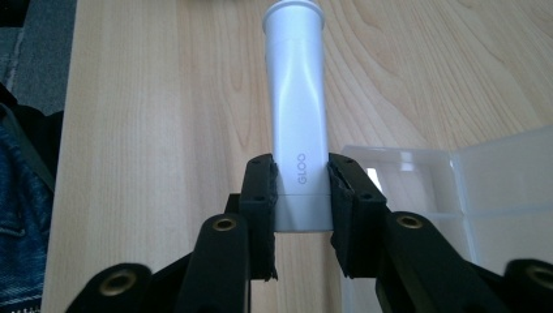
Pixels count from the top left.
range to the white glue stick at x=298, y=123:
10.2 cm
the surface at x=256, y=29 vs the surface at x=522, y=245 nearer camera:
The surface at x=522, y=245
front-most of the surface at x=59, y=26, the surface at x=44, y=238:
The surface at x=44, y=238
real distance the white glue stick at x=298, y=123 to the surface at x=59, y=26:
126.6 cm
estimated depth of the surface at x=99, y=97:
20.9 cm
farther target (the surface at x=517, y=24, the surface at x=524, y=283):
The surface at x=517, y=24
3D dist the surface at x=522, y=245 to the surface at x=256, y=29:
25.1 cm
